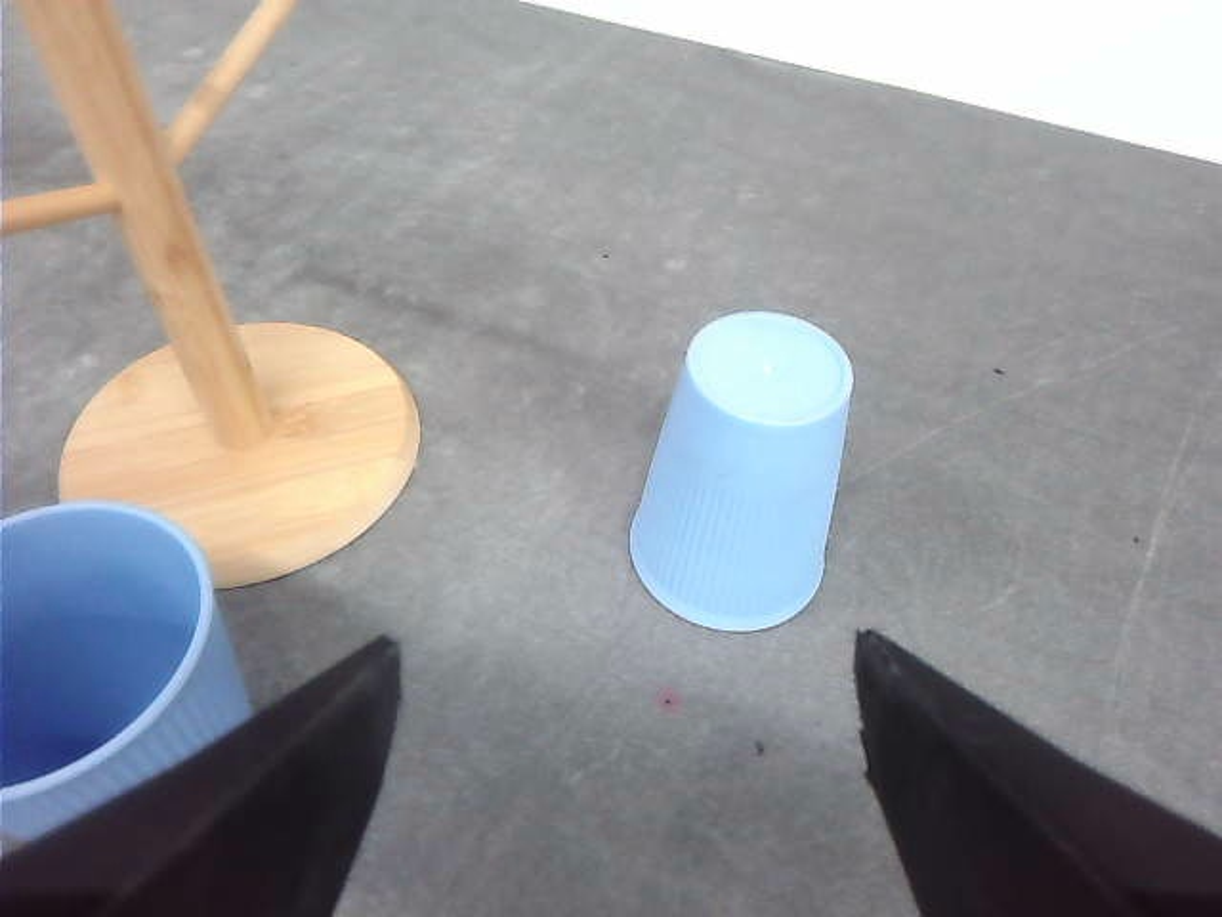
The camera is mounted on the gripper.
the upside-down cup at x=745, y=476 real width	6.8 cm
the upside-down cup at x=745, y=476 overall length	12.7 cm
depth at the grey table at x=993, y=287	50.4 cm
